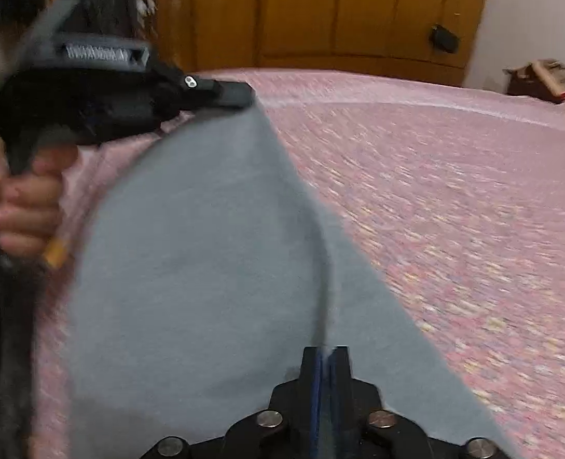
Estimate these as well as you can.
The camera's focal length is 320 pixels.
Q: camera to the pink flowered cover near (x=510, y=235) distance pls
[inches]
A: 9
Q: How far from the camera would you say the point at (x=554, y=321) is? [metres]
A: 0.16
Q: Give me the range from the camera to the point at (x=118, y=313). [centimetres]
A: 14
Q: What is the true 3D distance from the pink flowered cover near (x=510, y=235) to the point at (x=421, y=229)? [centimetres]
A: 9
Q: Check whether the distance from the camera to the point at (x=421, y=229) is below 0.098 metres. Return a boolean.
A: false
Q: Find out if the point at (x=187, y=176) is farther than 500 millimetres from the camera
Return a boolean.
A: false
